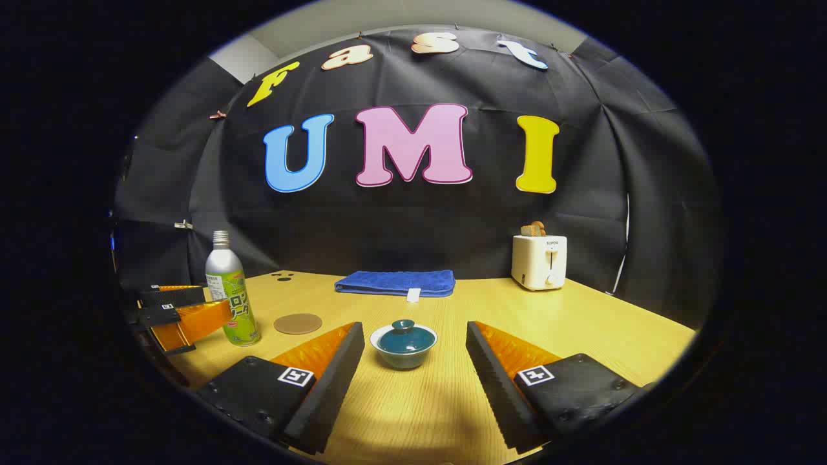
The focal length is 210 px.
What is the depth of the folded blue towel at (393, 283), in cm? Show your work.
Actual size: about 36.9 cm
Edges: (334, 283), (455, 283)
Size in pixels = 455 - 334 = 121 px
Depth = focal length * actual size / size in pixels = 210 * 36.9 / 121 = 64.0 cm
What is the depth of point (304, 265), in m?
0.77
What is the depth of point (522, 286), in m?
0.57
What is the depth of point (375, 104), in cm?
58.5
